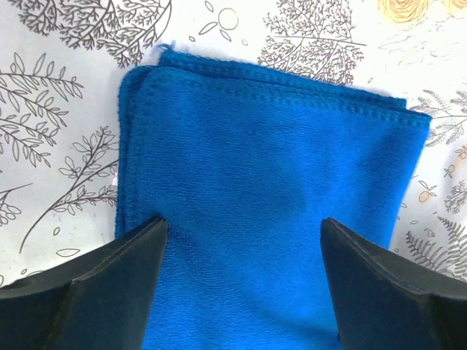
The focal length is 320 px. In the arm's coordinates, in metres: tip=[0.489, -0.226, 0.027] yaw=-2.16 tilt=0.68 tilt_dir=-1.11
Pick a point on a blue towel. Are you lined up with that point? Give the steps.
Blue towel: pixel (263, 151)
Going straight down, the gripper lands at: (234, 214)
Error right in the picture ≈ 0.014 m
Error up in the picture ≈ 0.031 m
Picture right, in the arm's axes = (cos(yaw), sin(yaw)) = (cos(-2.16), sin(-2.16)) = (-0.556, -0.831)
Picture up, in the arm's axes = (-sin(yaw), cos(yaw)) = (0.831, -0.556)
Move = error right · picture right + error up · picture up = 0.014 · (-0.556, -0.831) + 0.031 · (0.831, -0.556) = (0.018, -0.029) m
New position = tip + move = (0.489, -0.226) + (0.018, -0.029) = (0.507, -0.255) m
Length of the move = √(0.018² + (-0.029)²) = 0.034 m
Lined up (within 0.02 m)? 0.034 ≥ 0.02, so no
